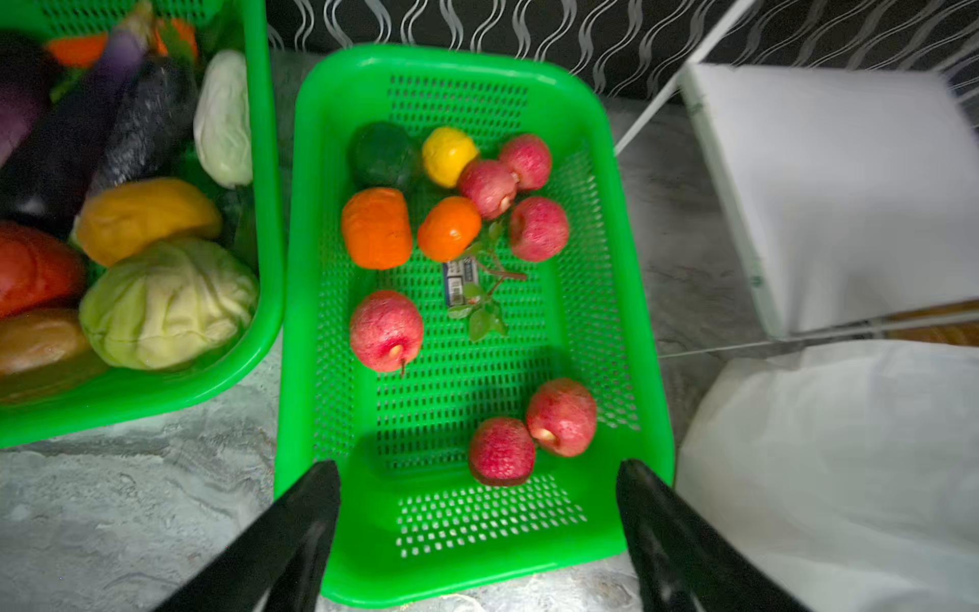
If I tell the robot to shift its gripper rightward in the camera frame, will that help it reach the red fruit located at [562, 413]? yes
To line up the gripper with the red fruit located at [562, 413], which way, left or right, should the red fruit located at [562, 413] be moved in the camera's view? left
